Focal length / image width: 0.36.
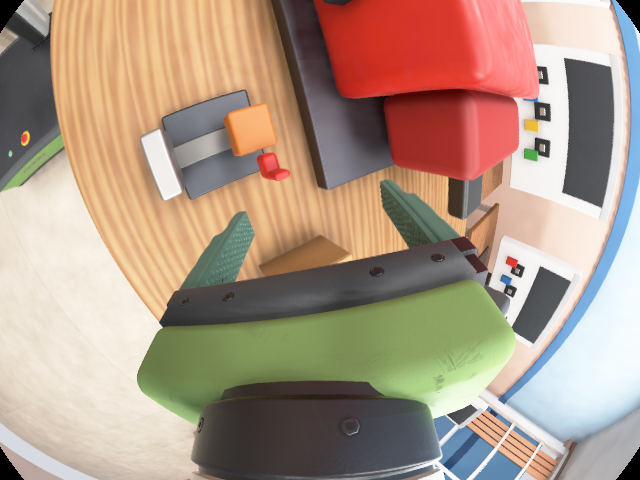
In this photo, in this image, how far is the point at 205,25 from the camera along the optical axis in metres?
0.17

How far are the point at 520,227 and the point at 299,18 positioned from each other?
2088 mm

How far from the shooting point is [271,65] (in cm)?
23.7

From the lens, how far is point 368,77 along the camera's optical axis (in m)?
0.20

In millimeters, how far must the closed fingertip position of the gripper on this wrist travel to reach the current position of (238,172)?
138

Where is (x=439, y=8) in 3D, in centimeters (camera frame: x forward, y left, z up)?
(9.6, -9.4, 18.2)

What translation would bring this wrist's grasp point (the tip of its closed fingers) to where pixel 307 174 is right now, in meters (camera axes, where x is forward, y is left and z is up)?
(0.141, 0.013, 0.070)

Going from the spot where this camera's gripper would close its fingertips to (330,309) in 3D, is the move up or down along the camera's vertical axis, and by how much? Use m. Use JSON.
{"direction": "down", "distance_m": 0.045}

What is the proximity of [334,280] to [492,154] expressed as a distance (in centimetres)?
28.5

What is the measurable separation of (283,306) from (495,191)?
2111mm

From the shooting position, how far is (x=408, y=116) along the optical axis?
24.0cm

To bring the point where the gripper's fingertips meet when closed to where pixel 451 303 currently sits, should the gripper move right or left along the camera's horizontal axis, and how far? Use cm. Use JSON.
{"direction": "right", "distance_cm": 3.8}

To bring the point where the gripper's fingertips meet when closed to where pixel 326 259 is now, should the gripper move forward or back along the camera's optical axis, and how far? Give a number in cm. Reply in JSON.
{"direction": "forward", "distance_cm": 12.5}

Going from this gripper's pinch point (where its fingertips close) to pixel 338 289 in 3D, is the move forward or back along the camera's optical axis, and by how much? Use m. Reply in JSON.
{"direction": "back", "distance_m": 0.118}

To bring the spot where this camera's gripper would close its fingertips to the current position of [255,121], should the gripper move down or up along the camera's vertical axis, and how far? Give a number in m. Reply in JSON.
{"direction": "up", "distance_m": 0.094}

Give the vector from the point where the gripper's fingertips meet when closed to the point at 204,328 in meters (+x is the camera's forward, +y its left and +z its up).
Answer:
(-0.123, 0.031, -0.053)

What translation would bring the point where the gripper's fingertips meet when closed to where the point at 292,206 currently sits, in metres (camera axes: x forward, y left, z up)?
(0.147, 0.035, 0.023)

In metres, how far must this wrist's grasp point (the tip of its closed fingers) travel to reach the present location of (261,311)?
0.13

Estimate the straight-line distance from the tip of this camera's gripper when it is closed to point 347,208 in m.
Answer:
0.21

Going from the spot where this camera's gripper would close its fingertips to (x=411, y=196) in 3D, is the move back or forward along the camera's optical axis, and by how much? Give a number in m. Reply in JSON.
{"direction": "back", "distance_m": 0.049}
